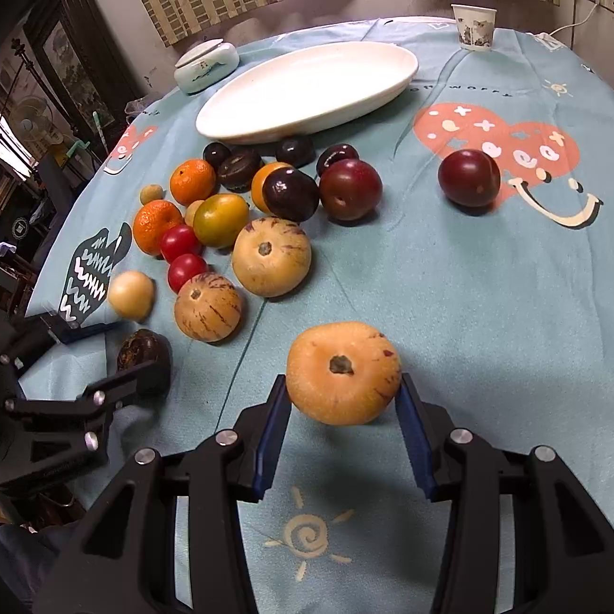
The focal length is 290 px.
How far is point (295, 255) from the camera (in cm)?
15.2
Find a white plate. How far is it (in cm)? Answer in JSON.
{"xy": [308, 90], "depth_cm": 27.1}
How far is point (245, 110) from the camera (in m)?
0.279
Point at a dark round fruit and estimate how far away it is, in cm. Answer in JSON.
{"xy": [468, 173], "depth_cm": 14.7}
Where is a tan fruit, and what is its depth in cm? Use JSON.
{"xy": [342, 367], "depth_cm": 10.6}
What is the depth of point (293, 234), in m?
0.153
